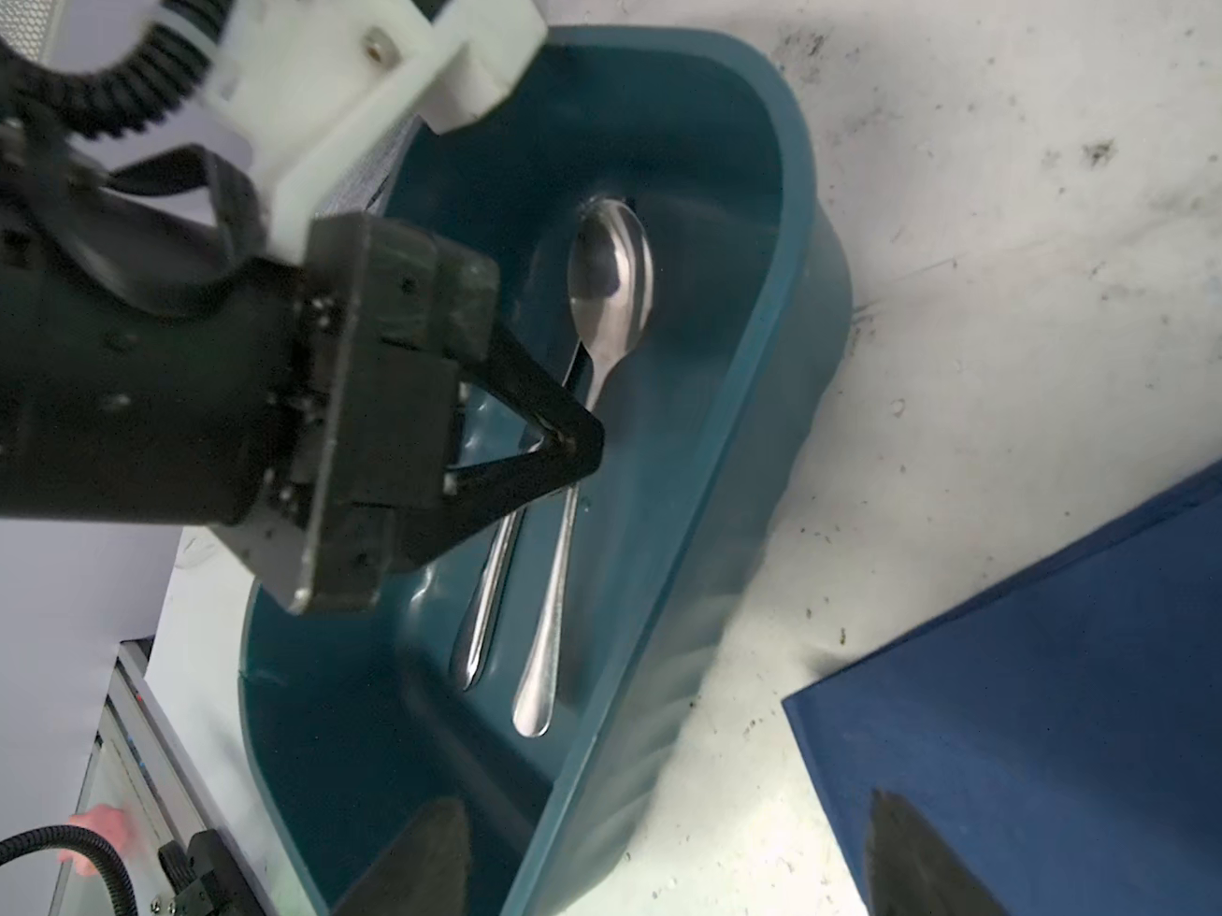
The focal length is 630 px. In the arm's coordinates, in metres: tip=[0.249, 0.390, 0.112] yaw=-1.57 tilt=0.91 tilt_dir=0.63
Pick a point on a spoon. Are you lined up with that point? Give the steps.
Spoon: at (607, 262)
Going straight down, the gripper lands at: (843, 742)
Error right in the picture ~ -0.058 m
Error up in the picture ~ 0.133 m
Picture right, in the arm's axes = (cos(yaw), sin(yaw)) = (cos(-1.57), sin(-1.57)) = (0.001, -1.000)
Picture up, in the arm's axes = (-sin(yaw), cos(yaw)) = (1.000, 0.001)
Move = error right * picture right + error up * picture up = -0.058 * (0.001, -1.000) + 0.133 * (1.000, 0.001) = (0.133, 0.058) m
Goal = tip + move = (0.249, 0.390) + (0.133, 0.058) = (0.382, 0.448) m
Distance to move = sqrt(0.133**2 + 0.058**2) = 0.145 m
Lined up (within 0.02 m)? 0.145 >= 0.02, so no
